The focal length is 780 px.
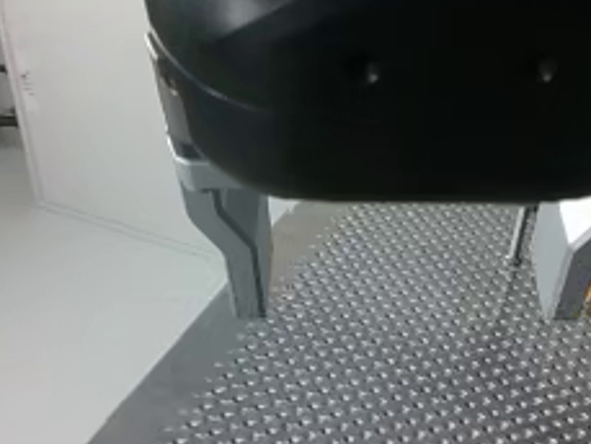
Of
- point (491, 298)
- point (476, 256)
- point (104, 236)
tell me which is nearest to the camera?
point (491, 298)

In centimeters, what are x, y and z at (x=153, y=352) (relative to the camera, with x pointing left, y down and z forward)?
(30.3, 27.9, 169.0)

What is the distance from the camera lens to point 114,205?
1996 millimetres

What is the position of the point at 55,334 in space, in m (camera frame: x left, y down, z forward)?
(0.518, 0.244, 1.732)

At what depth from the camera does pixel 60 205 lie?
6.813 feet

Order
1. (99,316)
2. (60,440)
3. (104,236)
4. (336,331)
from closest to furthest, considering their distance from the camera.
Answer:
(336,331)
(60,440)
(99,316)
(104,236)

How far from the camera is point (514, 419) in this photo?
0.64 meters

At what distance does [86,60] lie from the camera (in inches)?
70.15

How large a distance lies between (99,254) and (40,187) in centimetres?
25.9

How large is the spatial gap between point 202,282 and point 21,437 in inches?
21.91

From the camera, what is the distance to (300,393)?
2.173ft

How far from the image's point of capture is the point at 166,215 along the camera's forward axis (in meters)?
1.94

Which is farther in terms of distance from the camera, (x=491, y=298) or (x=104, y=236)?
(x=104, y=236)

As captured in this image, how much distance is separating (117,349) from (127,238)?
0.41m

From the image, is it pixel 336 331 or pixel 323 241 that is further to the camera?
pixel 323 241

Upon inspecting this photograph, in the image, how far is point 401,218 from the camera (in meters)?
0.89

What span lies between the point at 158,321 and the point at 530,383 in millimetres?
1210

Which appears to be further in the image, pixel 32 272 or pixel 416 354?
pixel 32 272

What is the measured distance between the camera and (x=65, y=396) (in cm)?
157.7

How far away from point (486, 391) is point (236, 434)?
0.721 ft

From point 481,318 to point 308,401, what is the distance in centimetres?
20.2

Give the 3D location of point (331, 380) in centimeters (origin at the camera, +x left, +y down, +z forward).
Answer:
(-3.1, 13.8, 67.5)

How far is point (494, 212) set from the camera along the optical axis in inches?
35.79
